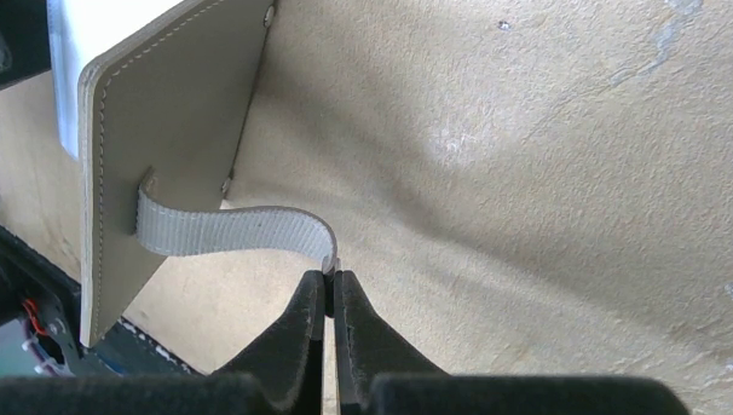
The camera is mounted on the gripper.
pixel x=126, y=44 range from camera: 115 mm
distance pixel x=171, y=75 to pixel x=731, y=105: 124 mm
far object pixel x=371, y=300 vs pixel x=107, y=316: pixel x=371, y=300
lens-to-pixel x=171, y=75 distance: 132 mm
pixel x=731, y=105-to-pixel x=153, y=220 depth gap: 37 mm
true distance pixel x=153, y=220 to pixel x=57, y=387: 120 mm
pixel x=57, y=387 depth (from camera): 32 mm
